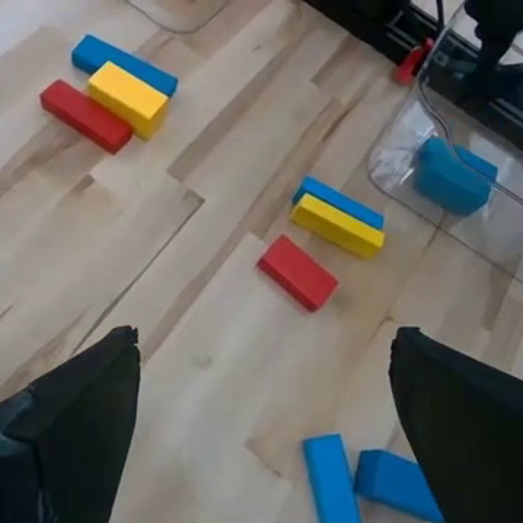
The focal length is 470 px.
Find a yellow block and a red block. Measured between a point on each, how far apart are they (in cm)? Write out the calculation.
Yellow block: at (137, 102), depth ≈ 38.2 cm
Red block: at (69, 105), depth ≈ 38.6 cm
Gap across the image ≈ 5.7 cm
Depth gap = 38.6 − 38.2 = 0.4 cm
Straight-line distance = √(gap across the image² + depth gap²) = √(5.7² + 0.4²) = 5.7 cm
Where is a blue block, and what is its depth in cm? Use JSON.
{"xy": [92, 54], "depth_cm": 40.9}
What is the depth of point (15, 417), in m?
0.065
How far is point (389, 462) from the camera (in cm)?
31.8
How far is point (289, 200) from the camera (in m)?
0.414
